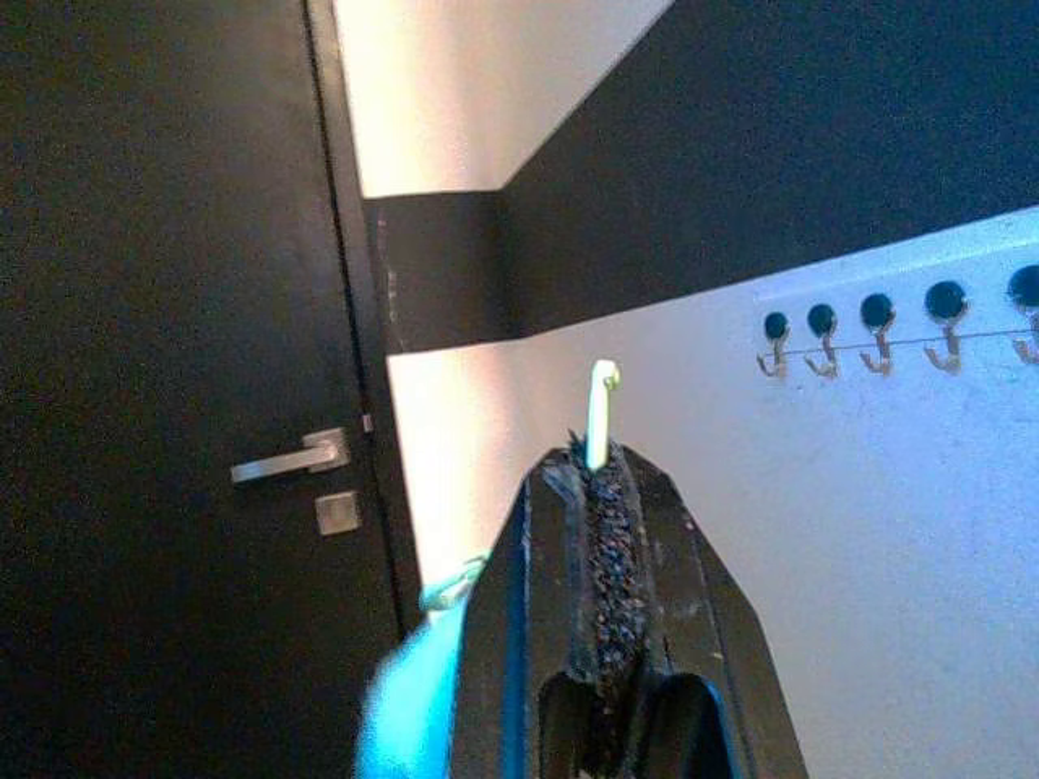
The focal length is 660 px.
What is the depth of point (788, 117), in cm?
43.1
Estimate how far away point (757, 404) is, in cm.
49.4
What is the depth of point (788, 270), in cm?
44.8
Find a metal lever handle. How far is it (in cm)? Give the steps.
Position in the image: (327, 450)
Opposite edges: (231, 471), (345, 445)
Span in the image = √((345 - 231)² + (471 - 445)²) = 117 px
Real span ≈ 16.2 cm
Depth = focal length · real span / span in the image = 660 · 16.2 / 117 = 91.4 cm
